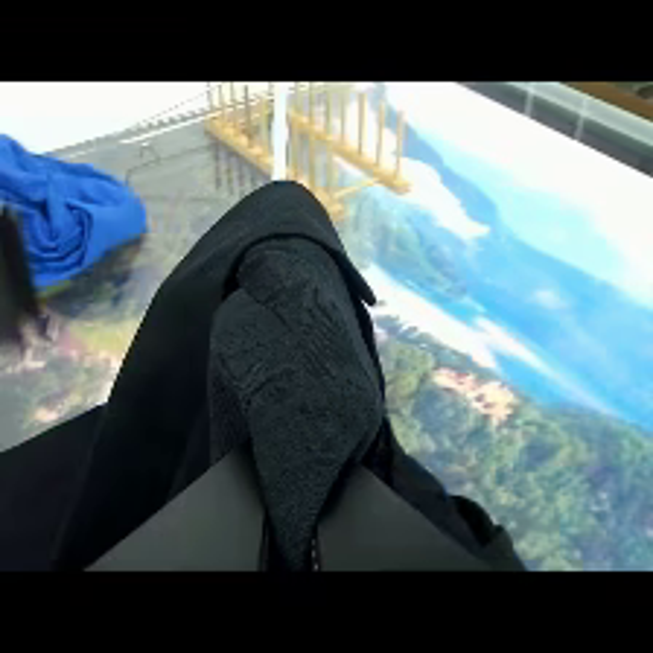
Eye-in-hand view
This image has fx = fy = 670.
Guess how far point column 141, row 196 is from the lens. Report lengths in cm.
91.5 cm.
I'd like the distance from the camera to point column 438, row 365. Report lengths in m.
0.636 m.
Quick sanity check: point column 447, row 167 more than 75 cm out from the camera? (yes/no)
Yes.
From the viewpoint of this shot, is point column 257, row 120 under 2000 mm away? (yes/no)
Yes.
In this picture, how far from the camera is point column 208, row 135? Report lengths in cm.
105.5 cm.
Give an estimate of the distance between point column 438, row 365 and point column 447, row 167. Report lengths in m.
0.421 m.
